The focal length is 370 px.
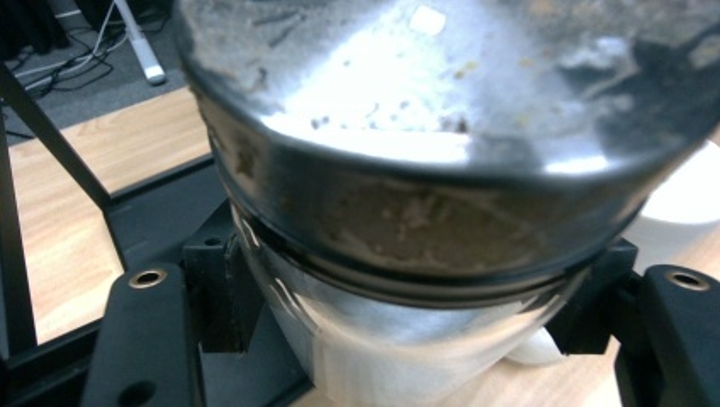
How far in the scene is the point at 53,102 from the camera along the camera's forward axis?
5.069 ft

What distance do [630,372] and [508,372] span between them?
0.485ft

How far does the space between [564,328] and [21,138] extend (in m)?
1.90

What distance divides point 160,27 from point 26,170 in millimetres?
2082

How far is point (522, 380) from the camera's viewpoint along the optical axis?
19.9 centimetres

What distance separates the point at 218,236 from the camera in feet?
0.27

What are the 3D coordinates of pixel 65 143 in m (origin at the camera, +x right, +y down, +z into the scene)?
(-0.188, -0.039, 0.233)

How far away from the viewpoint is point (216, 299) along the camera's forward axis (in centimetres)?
8.1

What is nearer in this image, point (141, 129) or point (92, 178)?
point (92, 178)

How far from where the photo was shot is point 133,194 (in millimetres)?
282

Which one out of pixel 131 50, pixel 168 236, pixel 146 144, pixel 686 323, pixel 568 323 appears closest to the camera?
pixel 686 323

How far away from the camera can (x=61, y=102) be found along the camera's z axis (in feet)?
5.07

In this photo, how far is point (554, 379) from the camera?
7.86 inches

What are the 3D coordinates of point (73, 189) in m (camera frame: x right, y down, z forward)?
(-0.223, -0.012, 0.285)

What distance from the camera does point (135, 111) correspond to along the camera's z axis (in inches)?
13.93

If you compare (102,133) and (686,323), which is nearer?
(686,323)

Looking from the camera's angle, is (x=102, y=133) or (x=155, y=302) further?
(x=102, y=133)

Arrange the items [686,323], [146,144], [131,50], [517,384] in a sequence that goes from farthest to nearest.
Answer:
[131,50]
[146,144]
[517,384]
[686,323]

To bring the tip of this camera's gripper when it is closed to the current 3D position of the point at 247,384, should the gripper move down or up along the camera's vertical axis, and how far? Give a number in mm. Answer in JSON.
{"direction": "down", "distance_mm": 90}

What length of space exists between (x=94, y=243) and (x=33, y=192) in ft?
0.27

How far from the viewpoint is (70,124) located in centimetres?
145.0

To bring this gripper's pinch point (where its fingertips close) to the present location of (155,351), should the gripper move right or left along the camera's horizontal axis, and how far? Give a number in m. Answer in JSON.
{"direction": "left", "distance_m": 0.041}

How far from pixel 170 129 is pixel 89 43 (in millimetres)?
2060

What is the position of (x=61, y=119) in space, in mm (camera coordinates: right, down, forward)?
(-1200, -341, 1472)

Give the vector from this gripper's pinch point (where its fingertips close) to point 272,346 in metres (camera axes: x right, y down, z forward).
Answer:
(-0.060, 0.075, 0.098)

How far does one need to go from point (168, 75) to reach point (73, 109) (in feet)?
1.32

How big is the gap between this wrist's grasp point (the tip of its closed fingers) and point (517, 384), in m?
0.14
